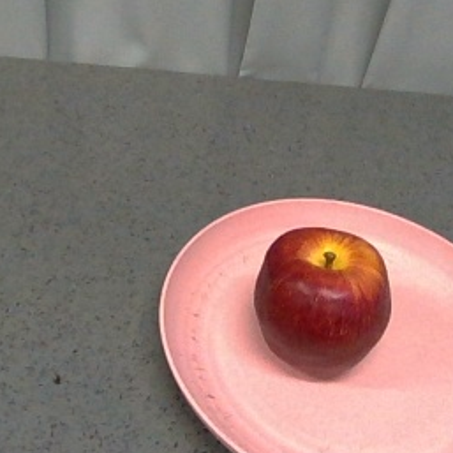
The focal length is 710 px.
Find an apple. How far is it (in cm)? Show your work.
Location: (321, 289)
Edges: (254, 302), (390, 302)
Span in the image = 390 − 254 = 136 px
True span ≈ 7.4 cm
Distance from the camera = focal length × true span / span in the image = 710 × 7.4 / 136 = 38.6 cm
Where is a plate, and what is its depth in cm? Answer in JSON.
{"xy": [436, 422], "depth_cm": 39.3}
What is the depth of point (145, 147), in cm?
61.8
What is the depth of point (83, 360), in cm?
42.3
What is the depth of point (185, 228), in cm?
52.8
